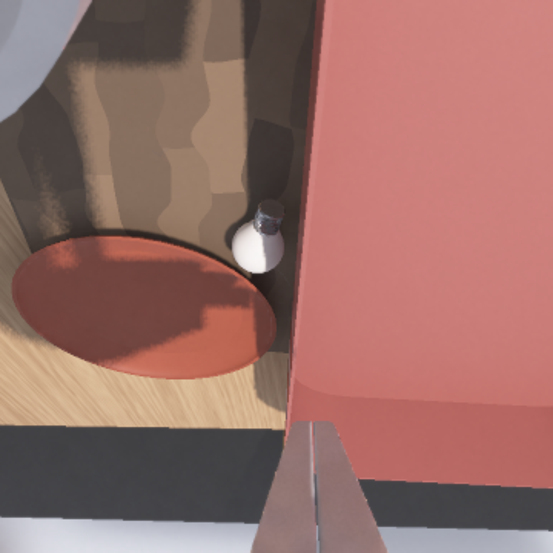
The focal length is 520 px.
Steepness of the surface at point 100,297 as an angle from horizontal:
0 deg
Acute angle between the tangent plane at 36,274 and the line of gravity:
66 deg
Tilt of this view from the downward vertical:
53 deg
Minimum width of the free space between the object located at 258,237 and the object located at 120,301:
1 cm
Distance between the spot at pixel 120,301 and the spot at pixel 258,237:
12 cm
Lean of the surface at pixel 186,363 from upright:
69 deg
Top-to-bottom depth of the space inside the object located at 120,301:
1 cm
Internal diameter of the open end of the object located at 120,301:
14 cm
